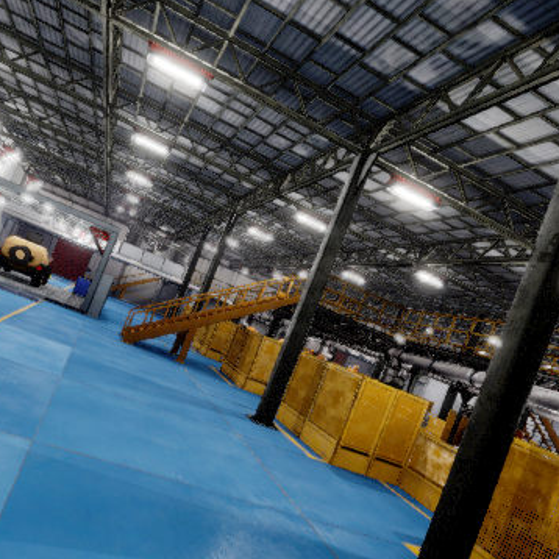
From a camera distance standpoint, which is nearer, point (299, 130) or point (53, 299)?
point (299, 130)

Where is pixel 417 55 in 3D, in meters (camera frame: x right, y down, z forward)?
(2.93, -4.79, 11.27)

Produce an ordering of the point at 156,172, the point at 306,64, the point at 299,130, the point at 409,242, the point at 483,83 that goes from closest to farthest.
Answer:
the point at 483,83 → the point at 306,64 → the point at 299,130 → the point at 409,242 → the point at 156,172

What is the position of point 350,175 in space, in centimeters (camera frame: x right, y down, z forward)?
(196, -289, 1446)

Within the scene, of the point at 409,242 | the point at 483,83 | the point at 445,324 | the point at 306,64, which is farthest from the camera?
the point at 445,324

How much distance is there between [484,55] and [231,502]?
9.78m

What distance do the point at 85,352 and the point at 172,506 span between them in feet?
29.4

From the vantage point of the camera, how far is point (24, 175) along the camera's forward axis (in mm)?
44924

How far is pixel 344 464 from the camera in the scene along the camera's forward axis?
39.2 feet

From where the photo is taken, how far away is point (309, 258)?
3742 cm

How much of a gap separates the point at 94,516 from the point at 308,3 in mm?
10615

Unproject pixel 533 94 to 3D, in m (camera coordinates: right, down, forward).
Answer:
(5.32, -3.87, 11.16)

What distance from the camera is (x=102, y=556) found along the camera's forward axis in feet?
13.5

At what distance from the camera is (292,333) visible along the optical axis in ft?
45.0

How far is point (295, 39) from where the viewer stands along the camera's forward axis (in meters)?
12.5

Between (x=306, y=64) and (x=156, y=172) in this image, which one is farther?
(x=156, y=172)

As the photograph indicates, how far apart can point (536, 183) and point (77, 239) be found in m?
37.5

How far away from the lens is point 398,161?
55.4 ft

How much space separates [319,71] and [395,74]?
6.91ft

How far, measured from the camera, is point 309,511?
7.65 m

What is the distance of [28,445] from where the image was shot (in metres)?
5.80

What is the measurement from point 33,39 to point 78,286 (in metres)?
16.1

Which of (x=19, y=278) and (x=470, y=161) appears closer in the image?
(x=470, y=161)
